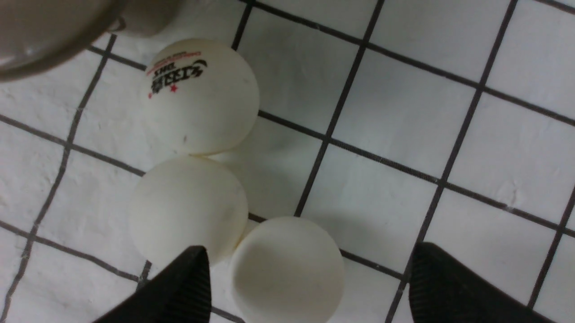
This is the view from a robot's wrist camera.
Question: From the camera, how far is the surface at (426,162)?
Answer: 16.7 centimeters

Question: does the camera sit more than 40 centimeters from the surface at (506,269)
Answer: no

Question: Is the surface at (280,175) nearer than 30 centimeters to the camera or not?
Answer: yes

